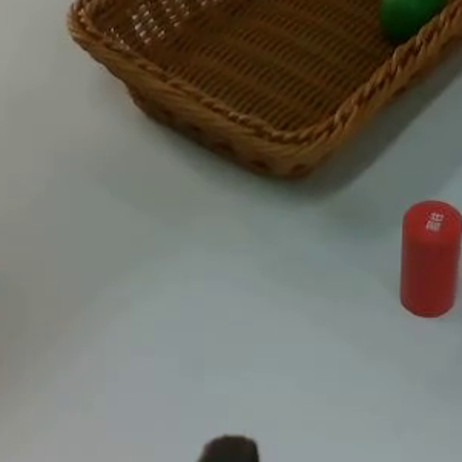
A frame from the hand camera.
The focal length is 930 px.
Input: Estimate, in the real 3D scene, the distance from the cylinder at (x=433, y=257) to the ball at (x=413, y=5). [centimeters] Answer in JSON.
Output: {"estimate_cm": 21}
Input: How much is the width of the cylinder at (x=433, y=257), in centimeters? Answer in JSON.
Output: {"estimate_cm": 3}
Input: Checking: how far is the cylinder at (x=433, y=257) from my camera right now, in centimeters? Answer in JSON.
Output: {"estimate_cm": 44}
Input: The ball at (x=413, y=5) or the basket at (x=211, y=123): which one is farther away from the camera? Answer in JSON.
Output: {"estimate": "ball"}
